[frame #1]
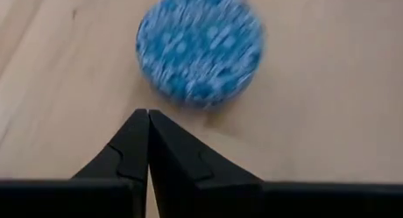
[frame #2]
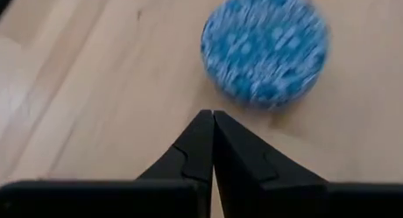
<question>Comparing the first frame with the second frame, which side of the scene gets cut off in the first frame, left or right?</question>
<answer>left</answer>
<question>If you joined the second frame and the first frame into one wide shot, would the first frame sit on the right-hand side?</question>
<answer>yes</answer>
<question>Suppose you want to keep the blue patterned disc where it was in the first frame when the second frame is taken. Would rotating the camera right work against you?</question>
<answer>no</answer>
